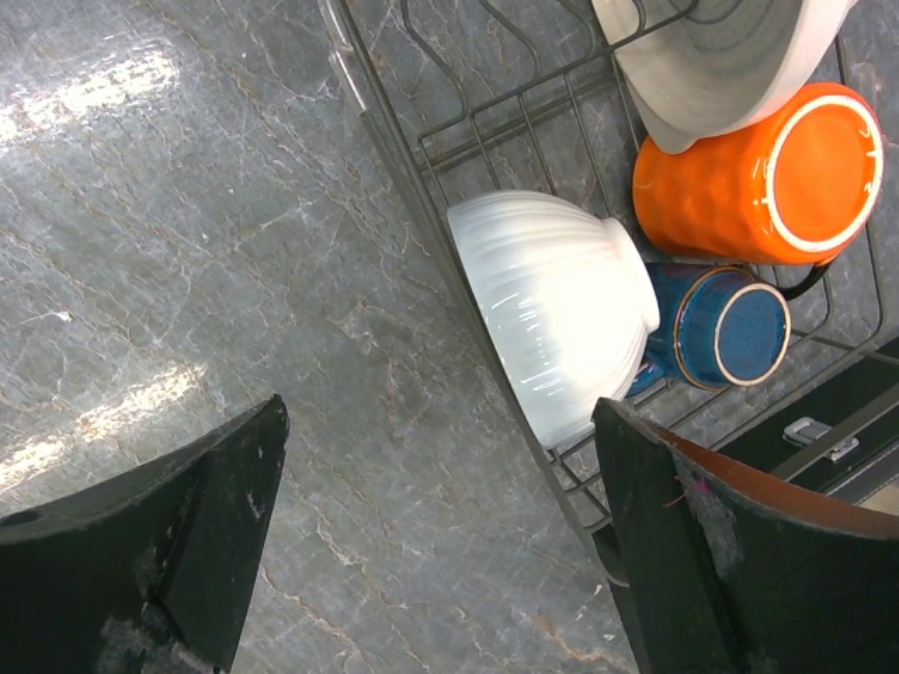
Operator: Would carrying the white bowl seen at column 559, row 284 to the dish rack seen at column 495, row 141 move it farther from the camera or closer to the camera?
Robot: farther
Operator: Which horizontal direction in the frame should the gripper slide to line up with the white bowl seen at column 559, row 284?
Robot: right
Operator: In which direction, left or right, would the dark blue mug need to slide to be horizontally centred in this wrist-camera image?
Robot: left
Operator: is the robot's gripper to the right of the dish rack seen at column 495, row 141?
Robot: no
